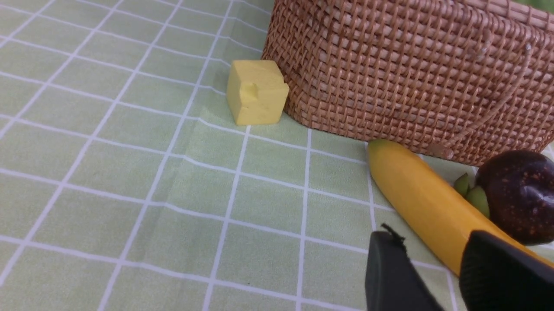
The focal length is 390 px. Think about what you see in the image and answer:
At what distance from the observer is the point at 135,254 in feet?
0.66

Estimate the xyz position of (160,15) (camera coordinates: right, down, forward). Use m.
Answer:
(-0.109, -0.134, 0.361)

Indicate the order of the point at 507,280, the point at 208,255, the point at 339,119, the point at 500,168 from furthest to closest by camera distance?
the point at 339,119, the point at 500,168, the point at 208,255, the point at 507,280

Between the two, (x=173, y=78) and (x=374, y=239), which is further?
(x=173, y=78)

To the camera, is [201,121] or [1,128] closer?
[1,128]

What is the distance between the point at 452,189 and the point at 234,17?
0.878 ft

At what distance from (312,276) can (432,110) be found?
152mm

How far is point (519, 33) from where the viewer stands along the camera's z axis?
0.785ft

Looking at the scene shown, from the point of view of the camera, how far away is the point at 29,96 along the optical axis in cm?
25.4

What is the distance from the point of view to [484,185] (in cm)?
25.1

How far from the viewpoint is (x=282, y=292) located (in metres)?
0.21

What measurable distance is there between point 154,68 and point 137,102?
0.04 meters

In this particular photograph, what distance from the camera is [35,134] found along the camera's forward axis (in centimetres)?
23.5

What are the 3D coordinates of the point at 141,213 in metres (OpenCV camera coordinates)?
(-0.076, 0.029, 0.217)

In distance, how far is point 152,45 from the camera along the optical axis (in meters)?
0.33

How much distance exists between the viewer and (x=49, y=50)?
290 millimetres

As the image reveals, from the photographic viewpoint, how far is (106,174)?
0.23m

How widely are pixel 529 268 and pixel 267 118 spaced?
0.22 m

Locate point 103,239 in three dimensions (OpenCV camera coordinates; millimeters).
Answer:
(-90, 40, 202)

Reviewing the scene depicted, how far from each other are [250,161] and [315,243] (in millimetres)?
72

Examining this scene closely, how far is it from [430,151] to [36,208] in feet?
0.89

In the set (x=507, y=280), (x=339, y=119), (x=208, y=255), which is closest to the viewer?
(x=507, y=280)
